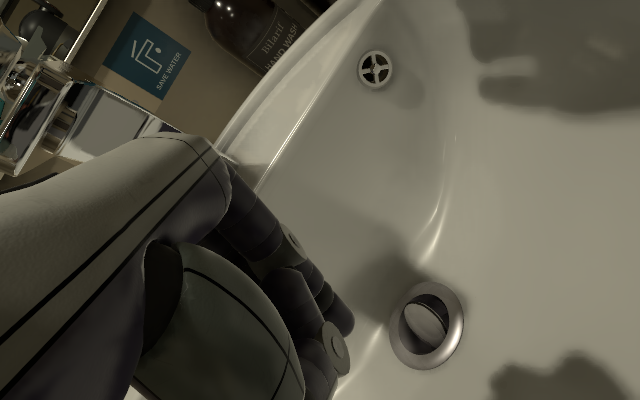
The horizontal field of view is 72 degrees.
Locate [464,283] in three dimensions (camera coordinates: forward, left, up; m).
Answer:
(0.300, -0.099, -0.057)

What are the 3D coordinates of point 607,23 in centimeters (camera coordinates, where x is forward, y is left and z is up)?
(22.5, -14.7, 9.0)

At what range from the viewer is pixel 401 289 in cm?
33.6

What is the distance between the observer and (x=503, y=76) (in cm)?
28.9

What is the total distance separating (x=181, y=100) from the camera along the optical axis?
0.441 metres

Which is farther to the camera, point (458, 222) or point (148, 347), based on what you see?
point (458, 222)

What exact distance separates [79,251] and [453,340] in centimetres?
26.5

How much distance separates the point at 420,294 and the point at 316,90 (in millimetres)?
164

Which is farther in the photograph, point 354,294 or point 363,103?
point 354,294

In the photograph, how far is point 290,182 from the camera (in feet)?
1.024

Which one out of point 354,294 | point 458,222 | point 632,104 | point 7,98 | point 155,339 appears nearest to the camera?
point 155,339

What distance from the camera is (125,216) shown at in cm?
7.8

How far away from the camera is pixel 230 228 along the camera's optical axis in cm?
13.7

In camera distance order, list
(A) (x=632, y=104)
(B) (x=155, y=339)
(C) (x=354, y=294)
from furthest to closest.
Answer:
(C) (x=354, y=294), (A) (x=632, y=104), (B) (x=155, y=339)

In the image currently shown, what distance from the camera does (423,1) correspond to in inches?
11.45

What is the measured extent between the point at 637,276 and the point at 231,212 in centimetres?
20.2

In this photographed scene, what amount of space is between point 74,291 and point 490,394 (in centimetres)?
25.4

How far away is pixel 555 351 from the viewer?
236mm

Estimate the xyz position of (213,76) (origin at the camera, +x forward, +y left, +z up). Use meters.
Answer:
(0.449, 0.109, 0.126)

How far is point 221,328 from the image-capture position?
81 millimetres

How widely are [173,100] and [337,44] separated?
205 mm

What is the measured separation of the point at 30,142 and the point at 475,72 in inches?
10.38
